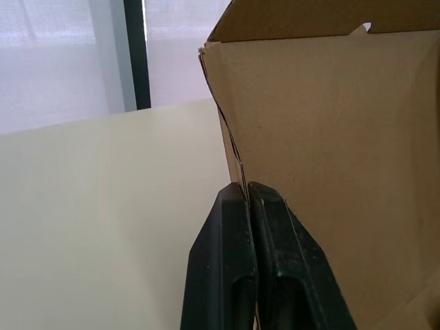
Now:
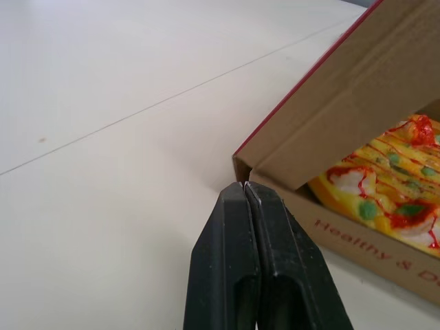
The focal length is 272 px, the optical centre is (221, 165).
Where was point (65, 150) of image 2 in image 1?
out of view
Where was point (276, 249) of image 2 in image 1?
on the gripper
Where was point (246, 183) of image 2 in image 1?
on the gripper
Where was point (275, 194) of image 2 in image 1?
on the gripper
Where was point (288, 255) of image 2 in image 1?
on the gripper
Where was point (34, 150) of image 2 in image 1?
out of view
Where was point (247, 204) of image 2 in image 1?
on the gripper
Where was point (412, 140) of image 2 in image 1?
out of view
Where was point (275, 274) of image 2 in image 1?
on the gripper
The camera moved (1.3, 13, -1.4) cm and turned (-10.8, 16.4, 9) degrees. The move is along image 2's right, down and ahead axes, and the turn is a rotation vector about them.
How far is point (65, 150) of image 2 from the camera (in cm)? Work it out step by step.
Same point in image 1: out of view, so can't triangulate
Depth by eye ≈ 19.5 cm
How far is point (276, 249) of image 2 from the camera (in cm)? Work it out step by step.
Same point in image 1: it moves with the camera, so can't triangulate
Depth by eye ≈ 6.0 cm
